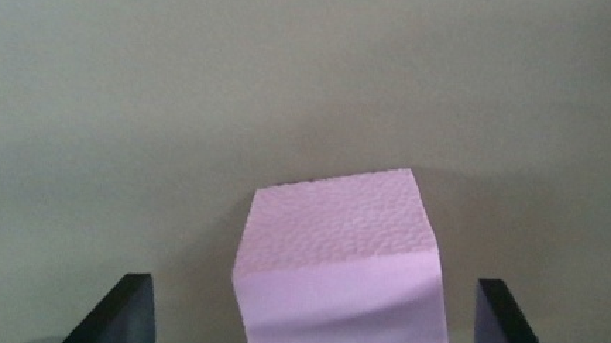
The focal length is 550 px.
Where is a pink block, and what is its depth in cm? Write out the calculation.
Position in the image: (337, 277)
Edge pixels: (245, 322), (442, 294)
Apparent size = sqrt((442 - 245)^2 + (322 - 294)^2) = 199 px
Physical size ≈ 5.7 cm
Depth = focal length * physical size / apparent size = 550 * 5.7 / 199 = 15.8 cm
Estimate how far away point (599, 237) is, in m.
0.231
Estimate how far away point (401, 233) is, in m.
0.166
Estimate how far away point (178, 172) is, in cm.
21.5
